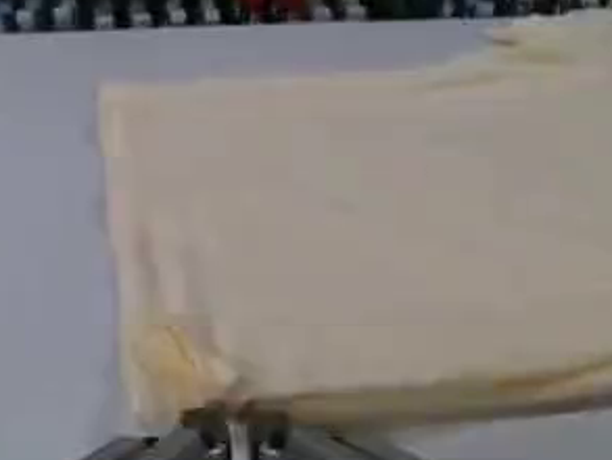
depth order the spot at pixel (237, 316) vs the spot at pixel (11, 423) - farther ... The spot at pixel (237, 316)
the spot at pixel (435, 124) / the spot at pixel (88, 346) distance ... 0.294 meters
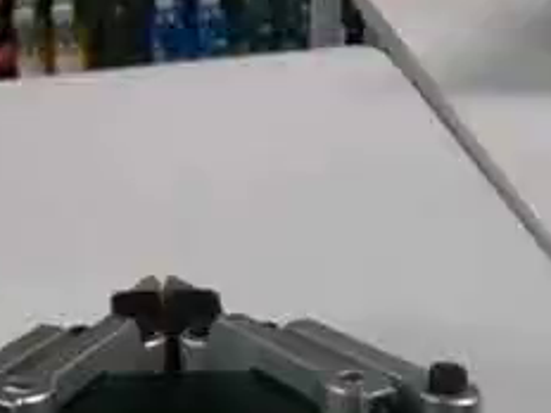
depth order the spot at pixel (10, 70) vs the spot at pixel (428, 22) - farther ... The spot at pixel (10, 70)
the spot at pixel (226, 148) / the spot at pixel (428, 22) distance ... 0.278 meters
